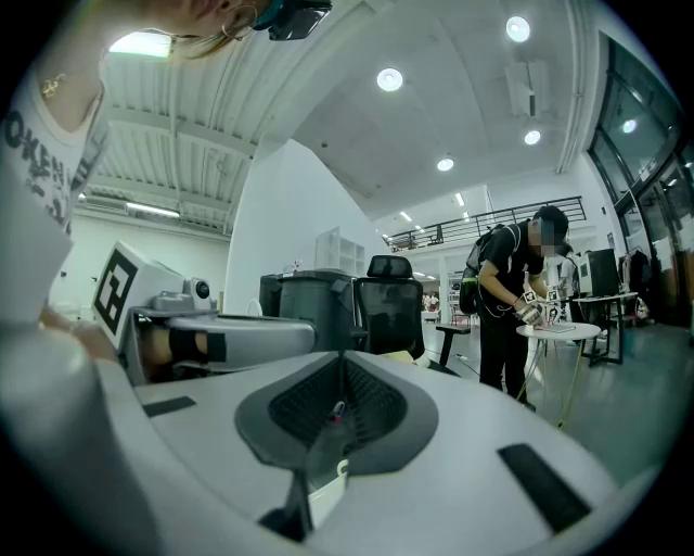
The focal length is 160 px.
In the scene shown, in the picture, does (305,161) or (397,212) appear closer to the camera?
(305,161)

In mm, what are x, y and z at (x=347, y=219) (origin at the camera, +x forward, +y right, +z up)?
(3266, 48, 1142)

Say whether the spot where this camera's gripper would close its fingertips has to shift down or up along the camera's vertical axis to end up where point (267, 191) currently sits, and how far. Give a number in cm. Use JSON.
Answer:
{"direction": "up", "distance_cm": 77.1}

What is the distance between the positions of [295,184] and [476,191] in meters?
6.205

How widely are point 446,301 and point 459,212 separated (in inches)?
143.33

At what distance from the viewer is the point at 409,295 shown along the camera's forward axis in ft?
3.752

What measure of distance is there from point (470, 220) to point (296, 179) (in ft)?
18.132

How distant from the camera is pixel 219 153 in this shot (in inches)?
59.21

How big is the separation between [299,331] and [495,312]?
1209 mm

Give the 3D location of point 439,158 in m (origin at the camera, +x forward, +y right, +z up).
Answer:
(4.162, 3.042, 3.775)

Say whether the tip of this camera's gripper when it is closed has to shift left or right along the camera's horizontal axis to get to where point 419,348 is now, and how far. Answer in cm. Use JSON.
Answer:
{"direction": "right", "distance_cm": 51.2}

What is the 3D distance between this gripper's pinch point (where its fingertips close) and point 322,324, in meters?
0.945

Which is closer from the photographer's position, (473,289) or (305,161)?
(473,289)

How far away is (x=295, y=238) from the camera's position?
7.768 ft

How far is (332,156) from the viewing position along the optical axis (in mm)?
4848

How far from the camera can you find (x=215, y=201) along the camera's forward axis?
2.455m

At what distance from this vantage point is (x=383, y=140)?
407.7cm

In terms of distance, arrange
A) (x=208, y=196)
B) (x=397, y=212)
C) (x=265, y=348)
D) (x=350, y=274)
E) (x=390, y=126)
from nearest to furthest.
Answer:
(x=265, y=348) < (x=350, y=274) < (x=208, y=196) < (x=390, y=126) < (x=397, y=212)

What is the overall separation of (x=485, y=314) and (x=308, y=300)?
45.97 inches

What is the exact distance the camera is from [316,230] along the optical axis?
266.6cm

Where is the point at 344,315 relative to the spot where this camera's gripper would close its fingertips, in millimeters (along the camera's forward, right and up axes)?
(992, 1, -222)

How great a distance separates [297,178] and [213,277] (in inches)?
125.33

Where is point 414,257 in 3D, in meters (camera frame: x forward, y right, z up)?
(5.579, 2.495, 0.625)

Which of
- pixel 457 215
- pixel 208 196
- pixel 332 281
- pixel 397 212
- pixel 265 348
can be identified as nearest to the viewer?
pixel 265 348

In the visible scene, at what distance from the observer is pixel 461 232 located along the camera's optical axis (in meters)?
4.768

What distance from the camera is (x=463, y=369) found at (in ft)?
4.885
